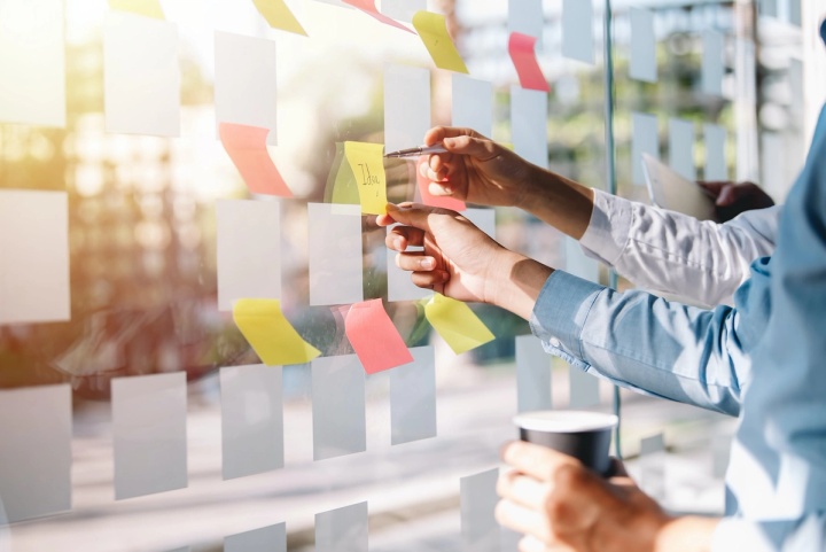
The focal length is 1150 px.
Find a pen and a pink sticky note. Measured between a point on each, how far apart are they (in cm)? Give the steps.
Pen: at (417, 152), depth ≈ 119.5 cm
Pink sticky note: at (252, 158), depth ≈ 116.9 cm
Gap in the image plane ≈ 16.7 cm
Depth gap = 119.5 - 116.9 = 2.6 cm
Total distance = √(gap in the image plane² + depth gap²) = √(16.7² + 2.6²) = 16.9 cm
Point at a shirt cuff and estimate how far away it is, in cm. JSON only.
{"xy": [563, 316], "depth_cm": 110.7}
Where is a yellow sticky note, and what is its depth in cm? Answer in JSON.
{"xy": [271, 333], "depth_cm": 118.8}
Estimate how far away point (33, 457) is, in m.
1.038
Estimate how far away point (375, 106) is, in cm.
129.0
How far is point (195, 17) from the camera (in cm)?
113.7
